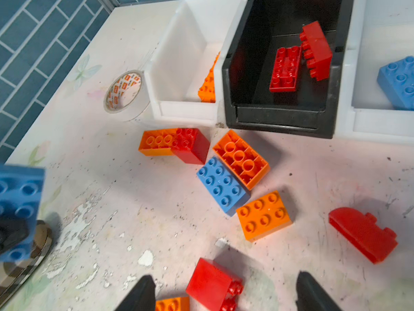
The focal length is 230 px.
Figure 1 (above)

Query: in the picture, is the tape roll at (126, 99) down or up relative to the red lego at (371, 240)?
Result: Up.
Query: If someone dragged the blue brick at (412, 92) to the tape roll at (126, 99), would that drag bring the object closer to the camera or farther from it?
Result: Farther.
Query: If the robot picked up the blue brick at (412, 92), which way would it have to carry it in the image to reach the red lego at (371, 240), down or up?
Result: Down.
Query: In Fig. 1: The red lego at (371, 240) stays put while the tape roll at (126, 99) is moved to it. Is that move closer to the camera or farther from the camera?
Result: Closer.
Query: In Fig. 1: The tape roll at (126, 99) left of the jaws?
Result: Yes.
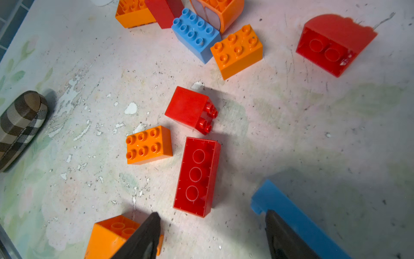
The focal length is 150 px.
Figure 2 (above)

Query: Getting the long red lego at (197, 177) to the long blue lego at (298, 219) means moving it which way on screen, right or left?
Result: Right.
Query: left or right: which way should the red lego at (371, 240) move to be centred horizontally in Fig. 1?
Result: Left.
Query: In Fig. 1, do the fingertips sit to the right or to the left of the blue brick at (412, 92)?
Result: Left.
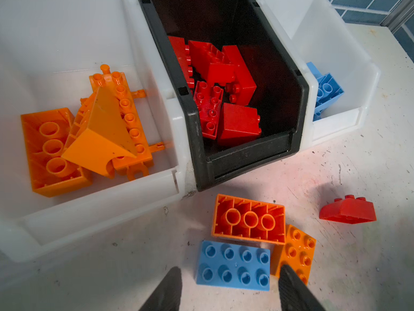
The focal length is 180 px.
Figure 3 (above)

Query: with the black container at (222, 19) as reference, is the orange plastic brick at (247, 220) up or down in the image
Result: Down.
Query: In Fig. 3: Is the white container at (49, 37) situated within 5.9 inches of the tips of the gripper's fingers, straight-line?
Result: No.
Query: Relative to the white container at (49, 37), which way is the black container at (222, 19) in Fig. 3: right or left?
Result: Right.
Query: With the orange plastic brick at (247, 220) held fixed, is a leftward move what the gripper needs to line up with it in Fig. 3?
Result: No.
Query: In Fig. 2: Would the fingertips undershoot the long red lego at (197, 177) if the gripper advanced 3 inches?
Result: No.
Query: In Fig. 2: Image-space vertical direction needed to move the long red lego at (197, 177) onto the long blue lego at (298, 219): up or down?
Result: Down.
